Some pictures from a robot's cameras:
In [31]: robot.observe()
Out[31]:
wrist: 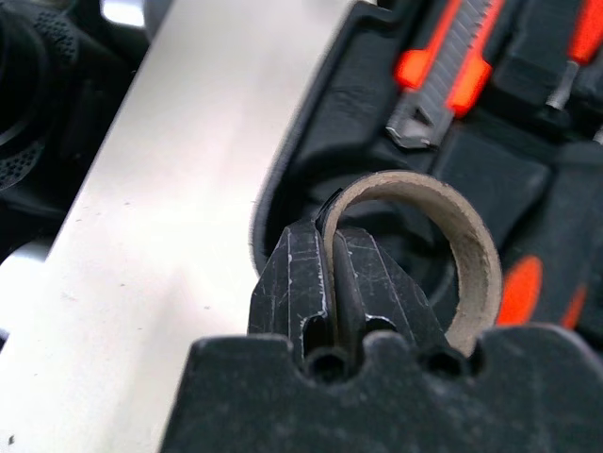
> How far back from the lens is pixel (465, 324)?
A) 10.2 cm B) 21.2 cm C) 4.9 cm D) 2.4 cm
A)
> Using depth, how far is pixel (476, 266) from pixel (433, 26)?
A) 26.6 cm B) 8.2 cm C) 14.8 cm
B)
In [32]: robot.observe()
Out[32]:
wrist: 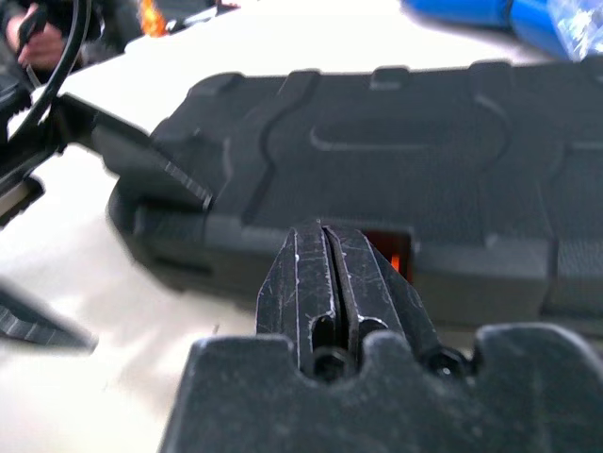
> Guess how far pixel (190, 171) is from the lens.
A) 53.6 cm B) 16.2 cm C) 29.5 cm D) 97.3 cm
B)
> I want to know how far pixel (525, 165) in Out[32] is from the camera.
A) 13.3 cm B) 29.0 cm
A)
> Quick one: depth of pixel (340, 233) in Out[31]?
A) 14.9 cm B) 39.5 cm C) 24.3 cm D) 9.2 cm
D)
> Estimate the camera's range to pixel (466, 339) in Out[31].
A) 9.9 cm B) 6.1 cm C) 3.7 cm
A)
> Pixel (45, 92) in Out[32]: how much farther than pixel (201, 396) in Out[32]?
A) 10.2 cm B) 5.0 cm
A)
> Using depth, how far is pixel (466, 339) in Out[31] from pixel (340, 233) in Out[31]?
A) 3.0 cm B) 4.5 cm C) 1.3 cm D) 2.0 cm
B)
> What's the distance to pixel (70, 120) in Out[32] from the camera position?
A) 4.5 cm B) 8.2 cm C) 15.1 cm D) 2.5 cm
C)
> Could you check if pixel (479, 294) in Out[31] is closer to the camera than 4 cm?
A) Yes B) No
B)
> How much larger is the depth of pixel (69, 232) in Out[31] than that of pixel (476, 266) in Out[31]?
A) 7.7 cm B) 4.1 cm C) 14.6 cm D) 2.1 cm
B)
